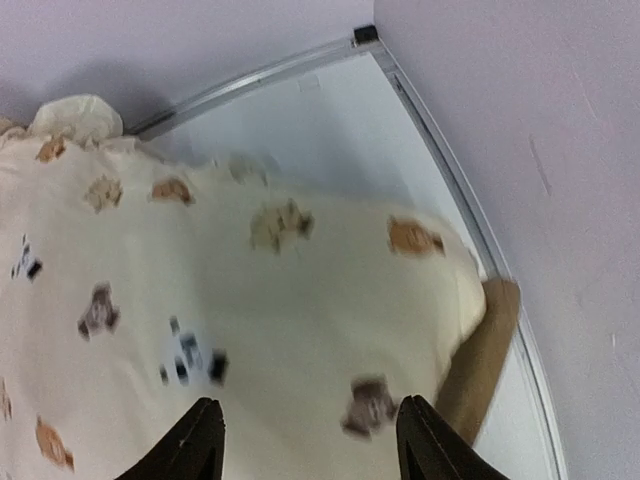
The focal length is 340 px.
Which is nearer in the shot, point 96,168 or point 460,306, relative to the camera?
point 460,306

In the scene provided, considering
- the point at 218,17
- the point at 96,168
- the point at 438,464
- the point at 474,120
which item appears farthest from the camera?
the point at 218,17

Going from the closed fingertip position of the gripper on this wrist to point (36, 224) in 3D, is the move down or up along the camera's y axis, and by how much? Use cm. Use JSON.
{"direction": "up", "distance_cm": 6.3}

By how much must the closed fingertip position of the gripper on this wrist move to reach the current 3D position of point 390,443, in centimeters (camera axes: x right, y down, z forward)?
(3.7, 4.3, 4.6)

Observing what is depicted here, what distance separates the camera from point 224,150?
15.02 inches

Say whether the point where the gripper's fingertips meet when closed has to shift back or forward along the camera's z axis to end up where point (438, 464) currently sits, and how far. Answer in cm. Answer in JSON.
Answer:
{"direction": "back", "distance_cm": 3.1}

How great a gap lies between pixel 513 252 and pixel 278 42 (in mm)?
383

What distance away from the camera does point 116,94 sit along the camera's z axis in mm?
375

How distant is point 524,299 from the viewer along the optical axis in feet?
0.987

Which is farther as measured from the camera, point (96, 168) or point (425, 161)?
point (425, 161)

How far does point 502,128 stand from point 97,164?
1.071 feet

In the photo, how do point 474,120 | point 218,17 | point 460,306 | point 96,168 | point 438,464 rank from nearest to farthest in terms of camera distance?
point 438,464 → point 460,306 → point 96,168 → point 474,120 → point 218,17

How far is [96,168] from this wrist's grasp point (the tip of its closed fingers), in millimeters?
227

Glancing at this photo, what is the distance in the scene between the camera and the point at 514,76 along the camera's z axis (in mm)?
210

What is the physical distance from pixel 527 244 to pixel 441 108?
6.87 inches

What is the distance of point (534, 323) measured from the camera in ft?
0.951

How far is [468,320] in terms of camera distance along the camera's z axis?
16.3 centimetres

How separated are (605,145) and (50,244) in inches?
13.92

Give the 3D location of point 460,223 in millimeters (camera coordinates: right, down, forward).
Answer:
(149, -17, 327)

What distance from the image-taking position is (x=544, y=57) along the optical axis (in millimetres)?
171

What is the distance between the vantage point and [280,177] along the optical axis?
363 mm

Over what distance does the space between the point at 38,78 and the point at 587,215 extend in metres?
0.560

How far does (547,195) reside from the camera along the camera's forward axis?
0.224 meters

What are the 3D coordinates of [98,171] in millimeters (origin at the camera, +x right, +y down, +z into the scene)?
(-157, -50, 214)

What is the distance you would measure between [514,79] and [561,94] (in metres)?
0.050

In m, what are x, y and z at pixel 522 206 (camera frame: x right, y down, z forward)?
(0.183, -0.030, 0.262)

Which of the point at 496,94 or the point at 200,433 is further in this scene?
the point at 496,94
